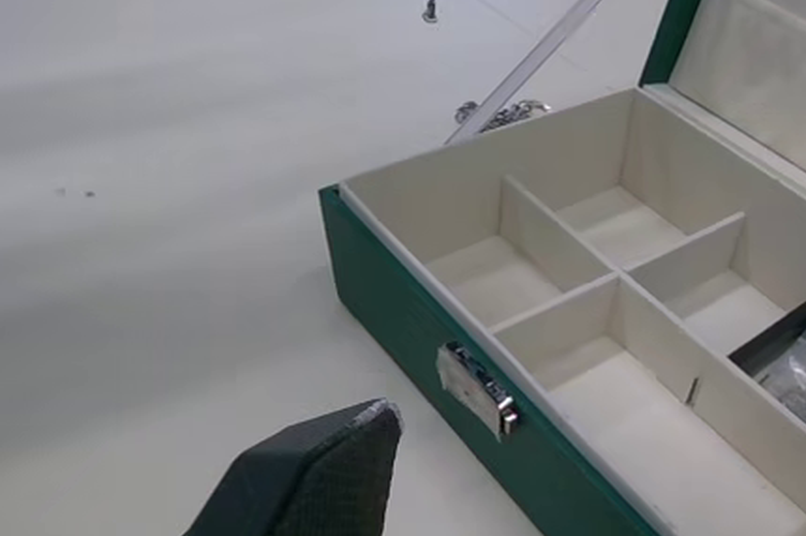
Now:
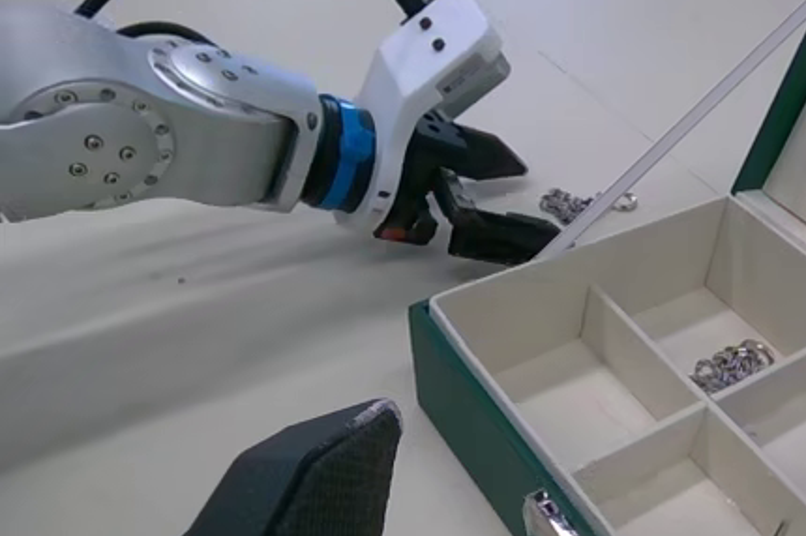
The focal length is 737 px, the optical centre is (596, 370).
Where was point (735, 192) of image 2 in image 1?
[642, 84]
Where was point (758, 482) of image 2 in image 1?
[671, 345]
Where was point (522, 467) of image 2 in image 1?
[438, 328]
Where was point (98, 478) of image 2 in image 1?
[11, 377]
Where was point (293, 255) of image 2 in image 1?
[206, 169]
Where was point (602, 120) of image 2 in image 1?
[517, 40]
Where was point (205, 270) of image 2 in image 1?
[114, 185]
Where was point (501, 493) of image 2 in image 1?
[421, 365]
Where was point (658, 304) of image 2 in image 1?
[574, 198]
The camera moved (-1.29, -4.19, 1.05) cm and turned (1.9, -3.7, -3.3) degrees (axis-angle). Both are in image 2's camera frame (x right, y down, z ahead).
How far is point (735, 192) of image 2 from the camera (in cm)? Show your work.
In image 1: (642, 84)
Lens distortion: small
With the camera's turn undone = (642, 84) rotated by (-1.9, 3.7, 3.3) degrees = (705, 114)
Parallax in y = 114 - 192 = -78 px
Pixels from centre = 114 - 370 = -256 px
Depth = (focal length * move down - pixels from centre * move ahead) / parallax = (737 * (-4.19) - (-256) * 1.05) / (-78) = (-3088.03 - (-268.8)) / (-78) = -2819.23 / (-78) = 36.1 cm
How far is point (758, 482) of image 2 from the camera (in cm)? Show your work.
In image 1: (671, 345)
Lens distortion: small
With the camera's turn undone = (671, 345) rotated by (-1.9, 3.7, 3.3) degrees = (720, 375)
Parallax in y = 375 - 482 = -107 px
Pixels from centre = 375 - 370 = 5 px
Depth = (focal length * move down - pixels from centre * move ahead) / parallax = (737 * (-4.19) - 5 * 1.05) / (-107) = (-3088.03 - 5.25) / (-107) = -3093.28 / (-107) = 28.9 cm
